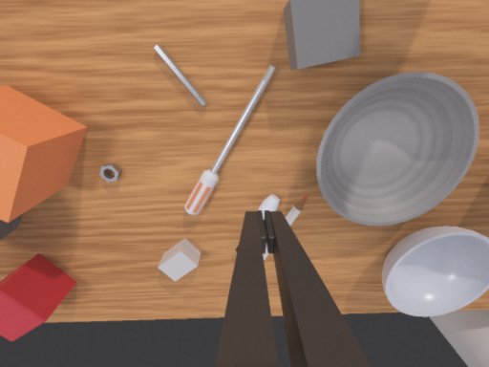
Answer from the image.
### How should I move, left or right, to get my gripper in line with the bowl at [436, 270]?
Hmm, right.

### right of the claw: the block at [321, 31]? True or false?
True.

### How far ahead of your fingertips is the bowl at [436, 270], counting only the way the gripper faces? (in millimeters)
I'd say 78 millimeters.

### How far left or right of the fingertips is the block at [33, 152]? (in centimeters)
That's 12.6 centimeters left.

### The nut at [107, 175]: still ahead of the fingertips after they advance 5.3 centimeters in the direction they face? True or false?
True.

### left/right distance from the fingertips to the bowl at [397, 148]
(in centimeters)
Just about 10.9 centimeters right.

